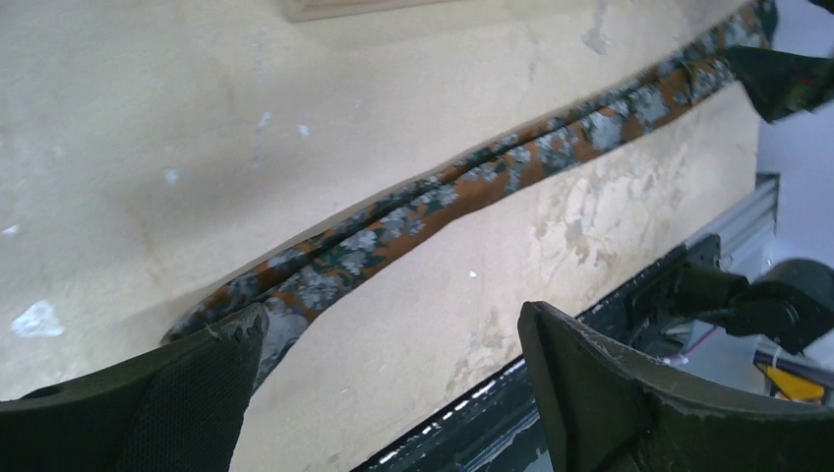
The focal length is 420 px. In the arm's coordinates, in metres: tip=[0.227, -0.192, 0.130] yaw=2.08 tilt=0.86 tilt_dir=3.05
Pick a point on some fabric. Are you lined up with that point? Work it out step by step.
Fabric: at (299, 282)
Going straight down, the gripper lands at: (300, 257)
Error right in the image ~ -0.005 m
Error up in the image ~ -0.011 m
Image right, in the arm's axes = (cos(yaw), sin(yaw)) = (cos(2.08), sin(2.08)) = (-0.487, 0.873)
Image up, in the arm's axes = (-sin(yaw), cos(yaw)) = (-0.873, -0.487)
Move = error right * image right + error up * image up = -0.005 * (-0.487, 0.873) + (-0.011) * (-0.873, -0.487) = (0.012, 0.001) m
Goal = tip + move = (0.227, -0.192) + (0.012, 0.001) = (0.239, -0.191) m
Distance to move = sqrt(0.012**2 + 0.001**2) = 0.012 m
Lined up (within 0.02 m)? 0.012 < 0.02, so yes
